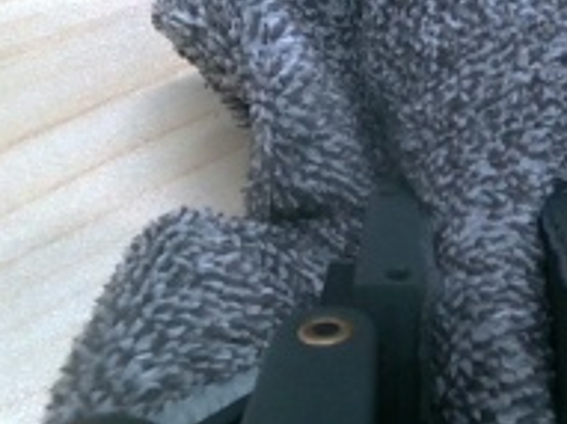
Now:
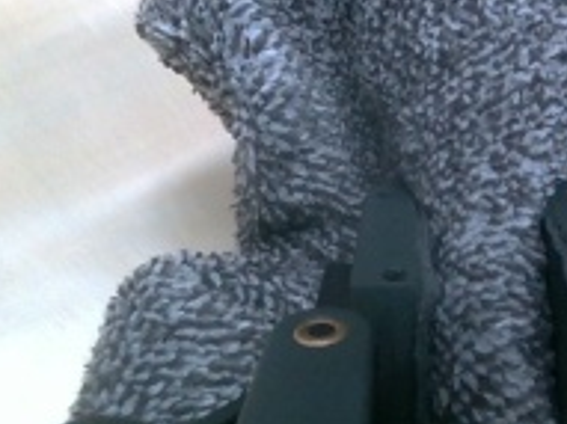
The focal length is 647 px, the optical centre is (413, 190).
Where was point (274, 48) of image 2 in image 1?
moved
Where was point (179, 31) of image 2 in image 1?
moved
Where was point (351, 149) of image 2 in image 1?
moved
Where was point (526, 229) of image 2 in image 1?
moved
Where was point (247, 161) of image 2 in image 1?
moved
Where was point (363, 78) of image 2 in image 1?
moved
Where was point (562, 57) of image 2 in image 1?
moved
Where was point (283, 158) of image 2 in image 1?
moved
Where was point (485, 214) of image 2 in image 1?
moved
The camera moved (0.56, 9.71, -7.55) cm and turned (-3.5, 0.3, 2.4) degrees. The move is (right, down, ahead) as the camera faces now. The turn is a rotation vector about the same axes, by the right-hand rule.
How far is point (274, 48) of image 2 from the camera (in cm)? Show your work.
In image 1: it moved, so can't triangulate
Depth: about 8.8 cm
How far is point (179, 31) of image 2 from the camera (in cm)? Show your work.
In image 1: it moved, so can't triangulate
Depth: about 9.5 cm
